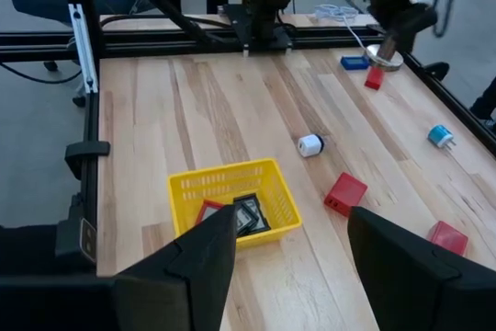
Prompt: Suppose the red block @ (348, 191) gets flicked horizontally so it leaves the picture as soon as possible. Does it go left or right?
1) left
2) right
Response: 2

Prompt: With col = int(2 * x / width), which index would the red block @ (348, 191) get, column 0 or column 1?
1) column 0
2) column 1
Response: 2

